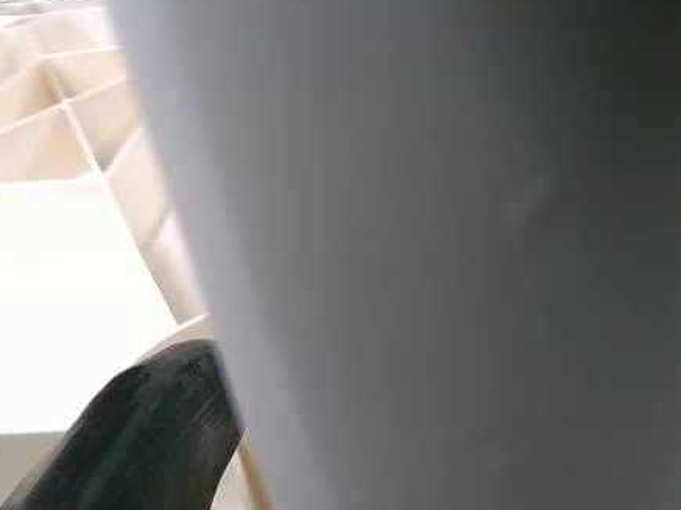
- Tell me the distance from the camera to the surface at x=419, y=94.
Options: 16 cm | 8 cm | 30 cm | 4 cm
- 8 cm
- Tell me how far into the scene the surface at x=206, y=432 sits, measured from the camera.
Options: 7 cm | 4 cm
- 7 cm
- From where this photo was taken, how far away is the surface at x=510, y=83?
Options: 3 cm | 5 cm | 8 cm
- 8 cm
- how far away is the surface at x=655, y=105 from the camera in this shot
Options: 8 cm | 12 cm
- 8 cm
- What depth would a depth sensor at the camera report for the surface at x=209, y=53?
Options: 8 cm | 12 cm | 24 cm | 17 cm
- 8 cm
- How long would a straight line from the surface at x=472, y=78 to the surface at x=206, y=432 be?
Options: 12 cm | 4 cm | 8 cm | 5 cm
- 5 cm
